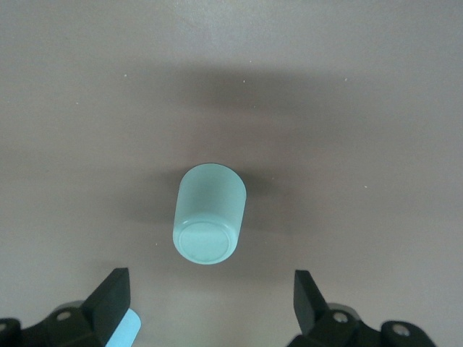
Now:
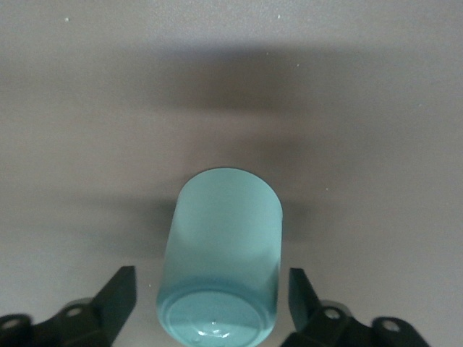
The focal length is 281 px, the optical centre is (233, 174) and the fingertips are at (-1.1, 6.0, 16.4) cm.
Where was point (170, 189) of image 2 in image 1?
[175, 172]
